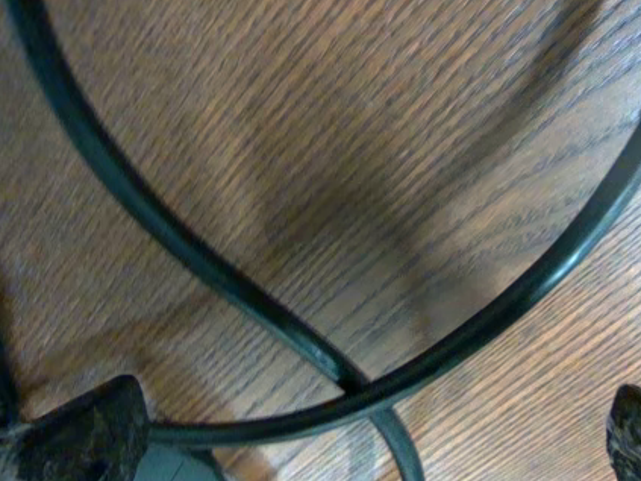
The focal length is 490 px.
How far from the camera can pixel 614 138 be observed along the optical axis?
97 mm

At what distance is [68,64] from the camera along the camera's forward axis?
116 mm

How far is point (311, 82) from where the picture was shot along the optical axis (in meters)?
0.106

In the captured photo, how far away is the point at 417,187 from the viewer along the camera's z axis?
110 millimetres

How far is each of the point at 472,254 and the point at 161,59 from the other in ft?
0.270

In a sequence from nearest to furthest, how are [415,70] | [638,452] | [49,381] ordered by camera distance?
[638,452]
[415,70]
[49,381]

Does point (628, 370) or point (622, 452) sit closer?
point (622, 452)

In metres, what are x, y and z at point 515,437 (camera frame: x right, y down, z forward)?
(0.054, 0.055, 0.132)

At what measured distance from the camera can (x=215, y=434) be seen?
0.138 m

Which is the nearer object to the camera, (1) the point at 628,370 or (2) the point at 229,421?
(1) the point at 628,370

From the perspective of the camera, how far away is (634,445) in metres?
0.081

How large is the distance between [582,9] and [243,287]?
98 mm

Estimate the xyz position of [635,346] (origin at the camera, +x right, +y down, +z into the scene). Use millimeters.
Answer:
(79, 27, 114)

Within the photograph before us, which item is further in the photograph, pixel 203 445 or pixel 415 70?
pixel 203 445

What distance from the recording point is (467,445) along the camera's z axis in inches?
5.34

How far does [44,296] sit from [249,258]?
0.197ft

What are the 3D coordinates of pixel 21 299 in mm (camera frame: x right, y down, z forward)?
(-81, 16, 145)

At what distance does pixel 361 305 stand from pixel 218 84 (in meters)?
0.062

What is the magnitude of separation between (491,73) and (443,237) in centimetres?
3.8

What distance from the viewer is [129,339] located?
0.143 meters

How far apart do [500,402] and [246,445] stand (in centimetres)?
7.0

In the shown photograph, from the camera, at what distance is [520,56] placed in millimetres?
96

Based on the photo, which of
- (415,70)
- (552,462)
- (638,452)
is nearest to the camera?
(638,452)
